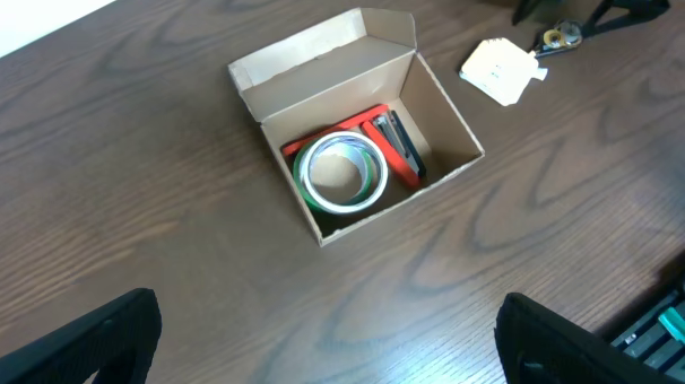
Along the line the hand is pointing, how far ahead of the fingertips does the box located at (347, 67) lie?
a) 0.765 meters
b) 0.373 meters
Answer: b)
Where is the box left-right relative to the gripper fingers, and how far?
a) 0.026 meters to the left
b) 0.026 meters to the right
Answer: b)
